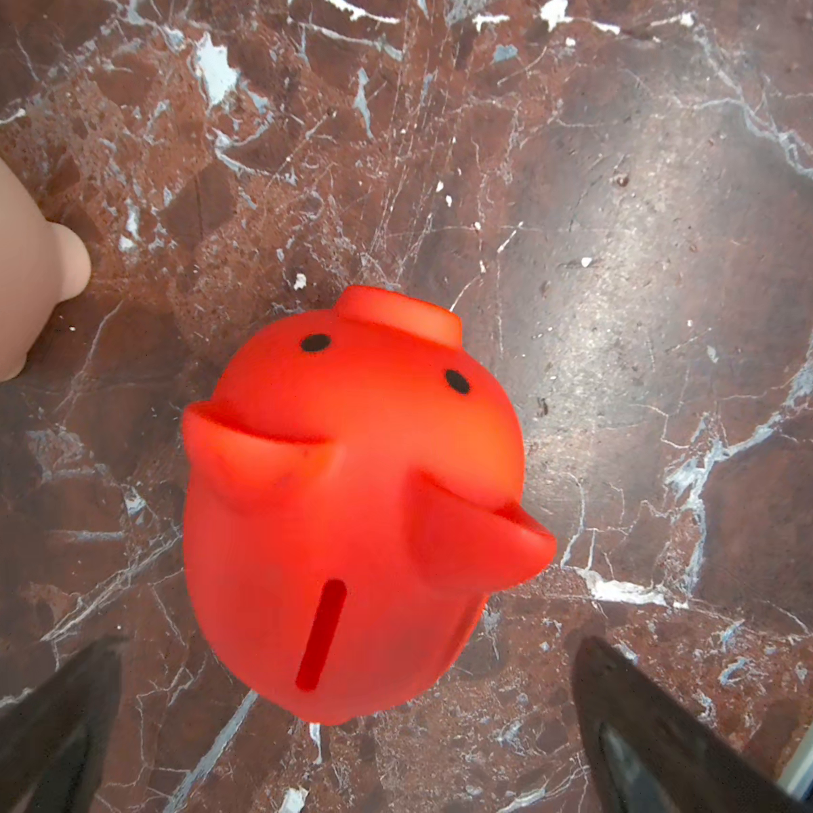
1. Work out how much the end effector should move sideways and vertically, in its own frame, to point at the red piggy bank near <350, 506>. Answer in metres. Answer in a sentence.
The sideways and vertical offset from the gripper's axis to the red piggy bank near <350, 506> is 0.001 metres to the right and 0.022 metres up.
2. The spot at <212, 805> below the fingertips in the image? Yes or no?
Yes.
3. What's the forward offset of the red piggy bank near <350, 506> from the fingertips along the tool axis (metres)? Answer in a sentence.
Measured along the approach axis, the fingertips are short of the red piggy bank near <350, 506> by 0.020 metres.
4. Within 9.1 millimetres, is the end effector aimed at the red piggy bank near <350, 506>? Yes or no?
No
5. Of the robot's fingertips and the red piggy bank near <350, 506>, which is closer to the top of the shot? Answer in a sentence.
The red piggy bank near <350, 506> is closer to the top edge than the robot's fingertips.
